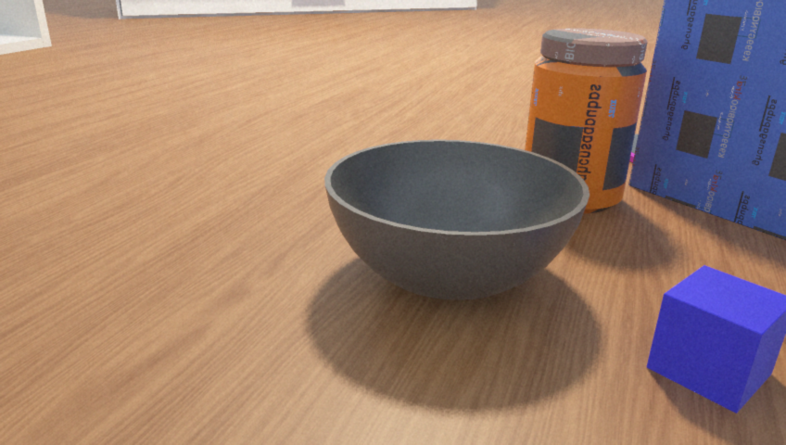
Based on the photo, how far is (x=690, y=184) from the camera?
0.433m

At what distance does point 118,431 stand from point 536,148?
0.304 m

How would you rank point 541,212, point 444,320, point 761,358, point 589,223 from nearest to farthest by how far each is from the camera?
point 761,358
point 444,320
point 541,212
point 589,223

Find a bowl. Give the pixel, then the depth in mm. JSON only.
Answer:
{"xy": [454, 203], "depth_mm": 384}

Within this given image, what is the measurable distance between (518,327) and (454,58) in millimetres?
733

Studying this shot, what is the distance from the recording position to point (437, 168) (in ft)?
1.264

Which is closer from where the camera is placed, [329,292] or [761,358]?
[761,358]

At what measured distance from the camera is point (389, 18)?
56.52 inches

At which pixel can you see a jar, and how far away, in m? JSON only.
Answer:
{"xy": [589, 107], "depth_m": 0.387}

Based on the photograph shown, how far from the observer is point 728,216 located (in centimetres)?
41.6

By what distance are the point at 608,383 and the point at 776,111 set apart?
22.9 cm

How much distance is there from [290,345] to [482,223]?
0.490 feet

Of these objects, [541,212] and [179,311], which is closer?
[179,311]

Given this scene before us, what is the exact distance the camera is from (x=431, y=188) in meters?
0.385

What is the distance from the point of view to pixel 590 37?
391 millimetres

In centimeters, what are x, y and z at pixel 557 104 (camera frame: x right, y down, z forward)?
(10.6, -7.6, 39.6)

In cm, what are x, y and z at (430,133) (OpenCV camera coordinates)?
(3.6, -8.5, 59.0)

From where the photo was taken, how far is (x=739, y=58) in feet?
1.271

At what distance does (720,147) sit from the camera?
41.0 cm
